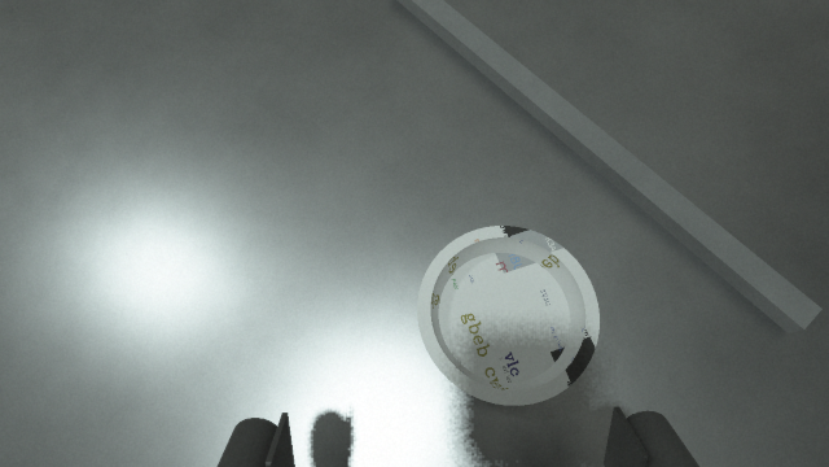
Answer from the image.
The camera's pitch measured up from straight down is 21 degrees.
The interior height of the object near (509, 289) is 0.4 in.
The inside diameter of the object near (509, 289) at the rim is 2.2 in.
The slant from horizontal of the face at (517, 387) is 65 degrees.
